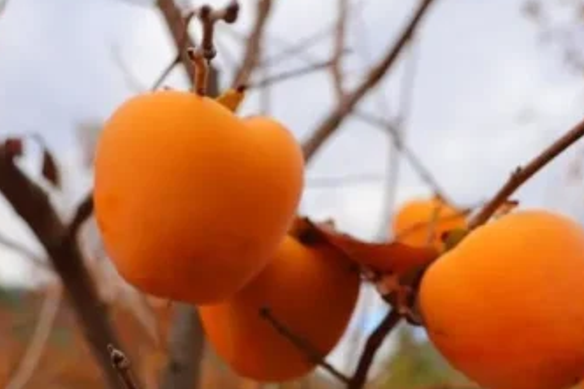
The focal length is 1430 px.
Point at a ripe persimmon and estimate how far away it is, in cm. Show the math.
Position in the image: (192, 194)
Endpoints: (95, 152), (285, 234)
Span in pixels = sqrt((285 - 95)^2 + (234 - 152)^2) = 207 px
Real span ≈ 6.9 cm
Distance from the camera = focal length * real span / span in pixels = 1430 * 6.9 / 207 = 47.7 cm
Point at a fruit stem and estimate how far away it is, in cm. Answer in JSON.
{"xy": [208, 41], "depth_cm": 50.0}
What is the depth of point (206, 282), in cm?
48.8
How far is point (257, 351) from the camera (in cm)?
55.2
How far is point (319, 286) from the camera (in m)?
0.54
